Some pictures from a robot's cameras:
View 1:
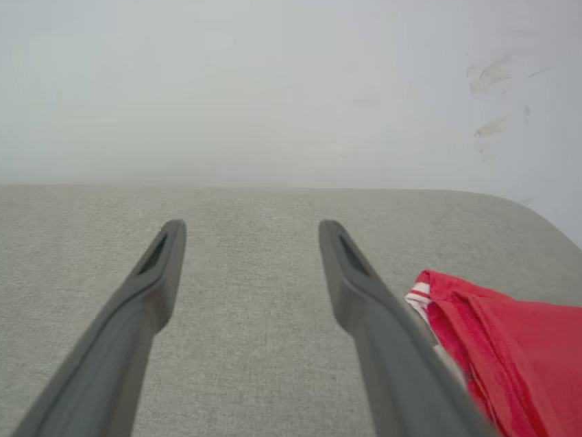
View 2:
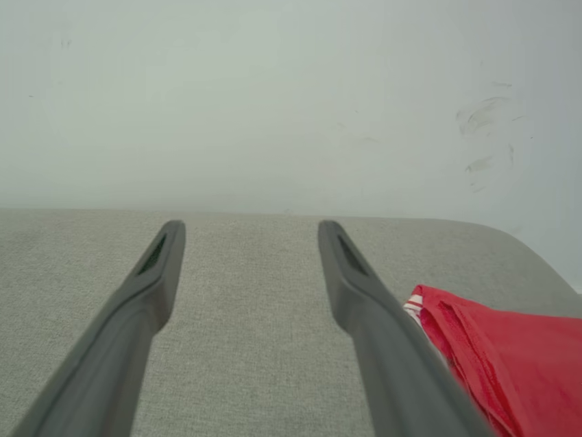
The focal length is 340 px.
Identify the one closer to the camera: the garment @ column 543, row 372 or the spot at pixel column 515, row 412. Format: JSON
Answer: {"answer": "spot at pixel column 515, row 412"}
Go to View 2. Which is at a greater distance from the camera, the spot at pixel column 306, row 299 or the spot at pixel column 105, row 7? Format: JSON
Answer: {"answer": "spot at pixel column 105, row 7"}
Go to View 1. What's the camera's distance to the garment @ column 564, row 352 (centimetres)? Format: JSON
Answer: {"answer_cm": 22.6}
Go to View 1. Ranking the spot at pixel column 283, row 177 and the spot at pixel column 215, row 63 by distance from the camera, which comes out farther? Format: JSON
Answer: {"answer": "spot at pixel column 283, row 177"}
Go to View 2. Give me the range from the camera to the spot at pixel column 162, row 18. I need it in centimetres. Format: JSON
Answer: {"answer_cm": 53.3}
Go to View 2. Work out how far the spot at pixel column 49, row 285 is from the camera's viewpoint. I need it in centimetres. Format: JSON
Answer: {"answer_cm": 34.5}
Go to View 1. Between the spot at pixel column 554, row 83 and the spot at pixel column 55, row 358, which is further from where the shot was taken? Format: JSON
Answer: {"answer": "spot at pixel column 554, row 83"}
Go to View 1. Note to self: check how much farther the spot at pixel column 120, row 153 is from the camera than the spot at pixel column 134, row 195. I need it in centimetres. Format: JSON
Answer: {"answer_cm": 17.9}
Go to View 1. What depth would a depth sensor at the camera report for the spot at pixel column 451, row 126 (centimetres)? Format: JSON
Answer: {"answer_cm": 58.9}
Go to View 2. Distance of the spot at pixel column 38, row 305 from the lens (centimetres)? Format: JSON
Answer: {"answer_cm": 32.0}
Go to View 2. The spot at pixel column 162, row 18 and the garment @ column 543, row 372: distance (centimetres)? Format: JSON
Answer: {"answer_cm": 66.3}
